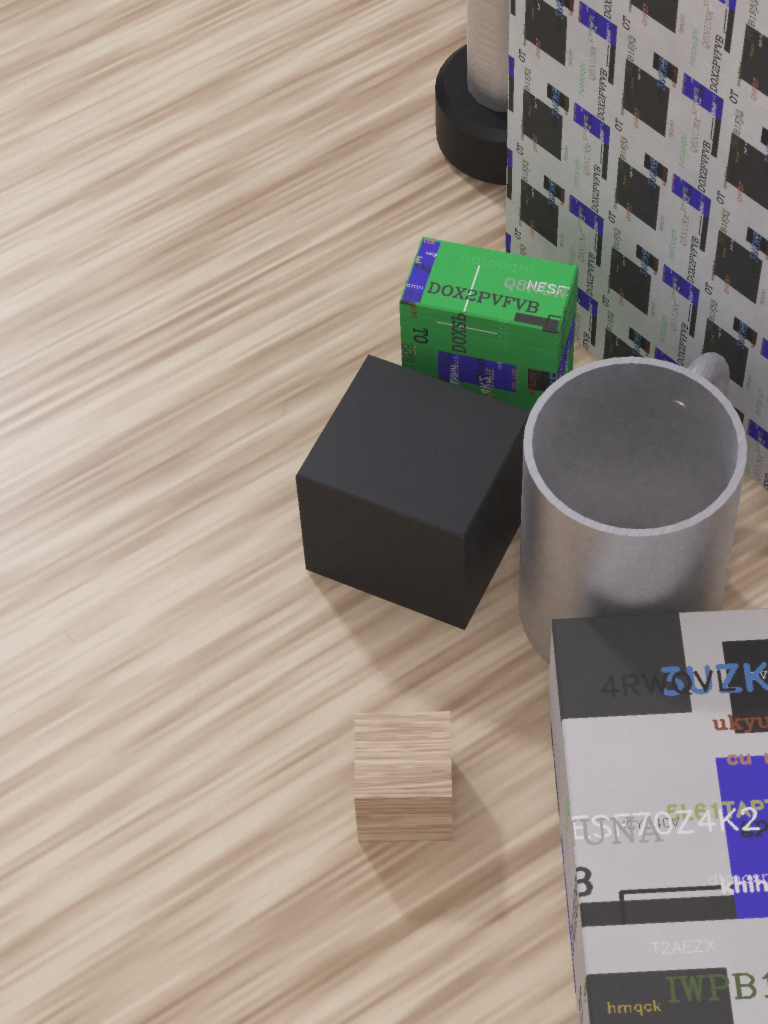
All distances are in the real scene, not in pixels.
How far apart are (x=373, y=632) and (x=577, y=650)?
0.347ft

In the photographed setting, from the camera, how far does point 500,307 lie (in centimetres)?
86.5

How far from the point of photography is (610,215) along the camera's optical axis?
88.6cm

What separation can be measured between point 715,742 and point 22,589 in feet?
0.946

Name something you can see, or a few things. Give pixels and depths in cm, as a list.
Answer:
- mug [629, 476]: 88.3 cm

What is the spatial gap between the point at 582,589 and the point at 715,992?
0.156 metres

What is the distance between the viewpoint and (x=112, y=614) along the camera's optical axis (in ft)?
2.943

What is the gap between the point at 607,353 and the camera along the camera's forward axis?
952mm

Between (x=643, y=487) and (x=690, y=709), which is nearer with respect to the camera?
(x=690, y=709)

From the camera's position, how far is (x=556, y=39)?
842 mm

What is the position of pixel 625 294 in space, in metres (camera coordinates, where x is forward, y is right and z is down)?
(0.913, 0.097, -0.087)

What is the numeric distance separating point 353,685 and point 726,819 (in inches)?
6.64

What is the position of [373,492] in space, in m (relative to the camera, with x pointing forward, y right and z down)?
(0.846, -0.004, -0.007)

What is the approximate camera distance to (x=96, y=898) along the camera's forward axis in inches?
32.59

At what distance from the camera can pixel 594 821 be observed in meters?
0.773

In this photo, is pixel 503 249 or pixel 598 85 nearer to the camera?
pixel 598 85

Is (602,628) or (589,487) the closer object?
(602,628)

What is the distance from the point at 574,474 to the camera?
87.5cm
